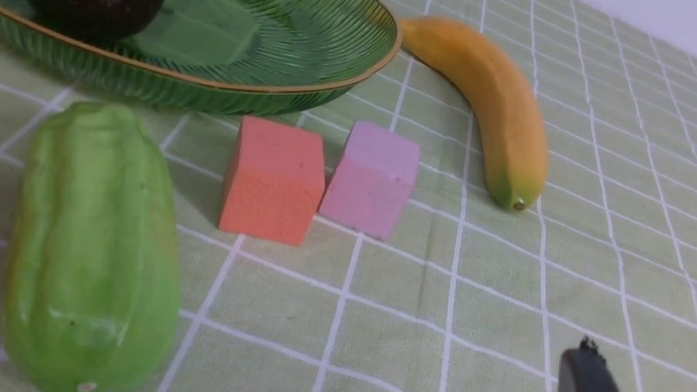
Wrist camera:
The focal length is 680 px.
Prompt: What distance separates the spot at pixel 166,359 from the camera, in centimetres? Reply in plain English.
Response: The spot at pixel 166,359 sits 23.3 centimeters from the camera.

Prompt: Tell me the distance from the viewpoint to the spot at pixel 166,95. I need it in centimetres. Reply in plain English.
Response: The distance from the camera to the spot at pixel 166,95 is 30.9 centimeters.

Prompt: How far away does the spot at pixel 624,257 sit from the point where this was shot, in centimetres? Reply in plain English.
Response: Relative to the camera, the spot at pixel 624,257 sits at a depth of 37.8 centimeters.

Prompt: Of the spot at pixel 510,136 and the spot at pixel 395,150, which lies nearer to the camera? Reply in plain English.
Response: Of the spot at pixel 395,150 and the spot at pixel 510,136, the one nearer the lens is the spot at pixel 395,150.

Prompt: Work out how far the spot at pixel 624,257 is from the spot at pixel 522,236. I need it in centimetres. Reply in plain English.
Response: Taking depth into account, the spot at pixel 624,257 and the spot at pixel 522,236 are 6.9 centimeters apart.

